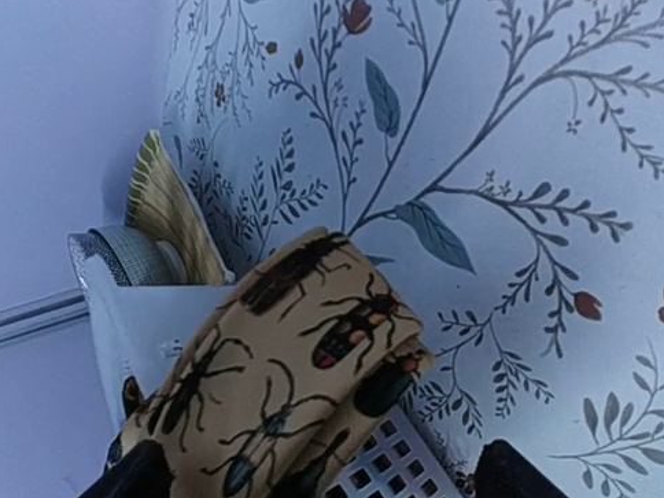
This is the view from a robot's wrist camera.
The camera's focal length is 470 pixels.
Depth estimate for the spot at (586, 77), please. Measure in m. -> approx. 0.107m
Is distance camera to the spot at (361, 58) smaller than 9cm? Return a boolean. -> false
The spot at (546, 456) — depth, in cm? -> approx. 14.9cm
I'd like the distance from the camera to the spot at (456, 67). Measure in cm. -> approx. 13.9cm
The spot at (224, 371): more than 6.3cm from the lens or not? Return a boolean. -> true
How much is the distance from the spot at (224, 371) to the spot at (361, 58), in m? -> approx. 0.127m
